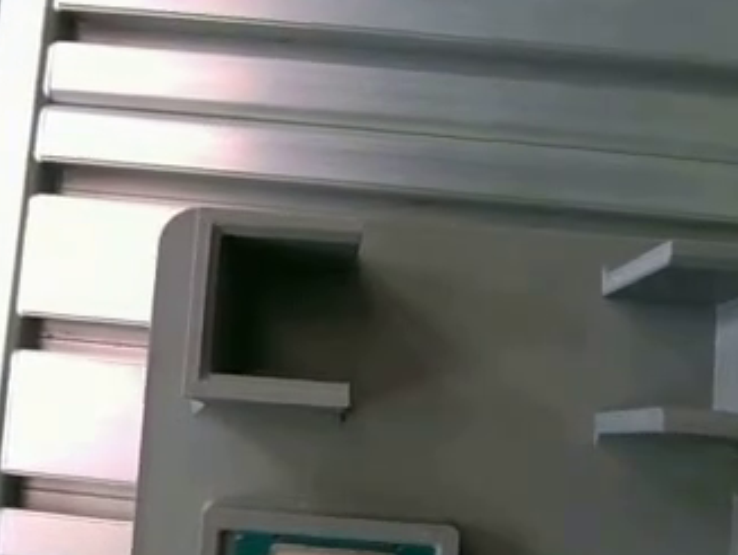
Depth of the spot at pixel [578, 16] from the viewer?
approx. 240 mm
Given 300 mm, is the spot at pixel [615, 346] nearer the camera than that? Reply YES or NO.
YES
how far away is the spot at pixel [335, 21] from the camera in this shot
approx. 235 mm
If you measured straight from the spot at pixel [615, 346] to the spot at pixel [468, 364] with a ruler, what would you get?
approx. 35 mm
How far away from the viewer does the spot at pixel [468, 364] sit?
approx. 217 mm
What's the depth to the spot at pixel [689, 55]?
approx. 240 mm
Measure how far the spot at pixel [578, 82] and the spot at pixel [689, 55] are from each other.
approx. 28 mm
